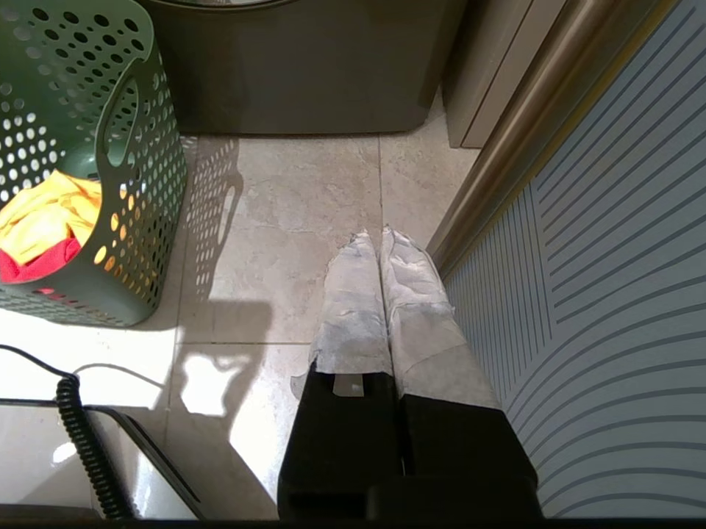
- Does the gap between the lens and pixel [137, 332] exceed 100 centimeters? Reply YES or NO.
- NO
- Check the photo: how much farther is pixel [116, 348] than pixel [592, 135] in cm?
- 41.5 centimeters
- Compared with pixel [410, 70], is pixel [597, 283] closer to the camera? Reply YES or NO.
- YES
